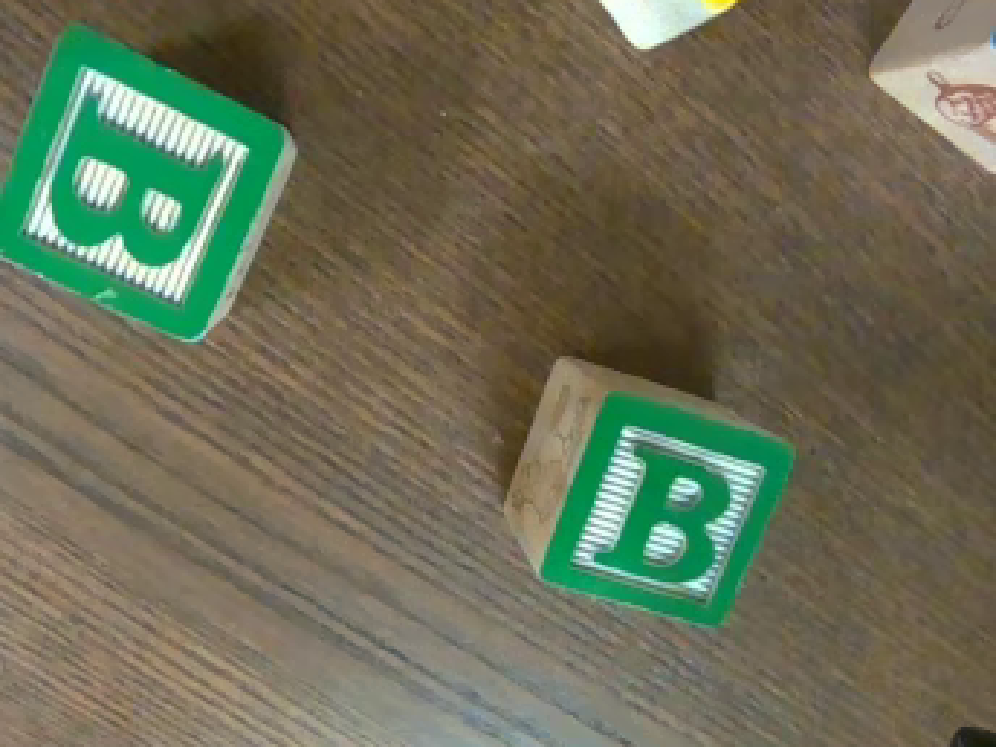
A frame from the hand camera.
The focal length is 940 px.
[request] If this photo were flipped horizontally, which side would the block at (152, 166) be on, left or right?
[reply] Right.
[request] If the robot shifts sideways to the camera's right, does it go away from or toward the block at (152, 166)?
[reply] Away from.
